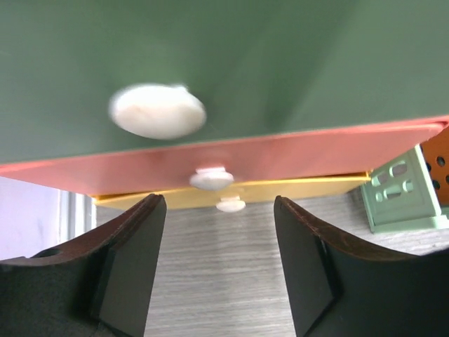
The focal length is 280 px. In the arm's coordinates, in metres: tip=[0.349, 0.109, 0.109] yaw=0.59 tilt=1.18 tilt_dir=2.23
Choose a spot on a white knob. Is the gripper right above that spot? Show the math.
White knob: pixel (155, 111)
Where the gripper would land: (218, 203)
Offset right in the image ≈ 0.001 m
Offset up in the image ≈ 0.005 m
Image right, in the arm's axes = (cos(yaw), sin(yaw)) = (cos(0.59), sin(0.59)) = (0.831, 0.556)
Image up, in the arm's axes = (-sin(yaw), cos(yaw)) = (-0.556, 0.831)
Move = offset right × image right + offset up × image up = 0.001 × (0.831, 0.556) + 0.005 × (-0.556, 0.831) = (-0.002, 0.005) m
New position = tip + move = (0.349, 0.109) + (-0.002, 0.005) = (0.347, 0.114) m
Length of the move = √((-0.002)² + 0.005²) = 0.005 m
Lined up (within 0.02 m)? 0.005 < 0.02, so yes
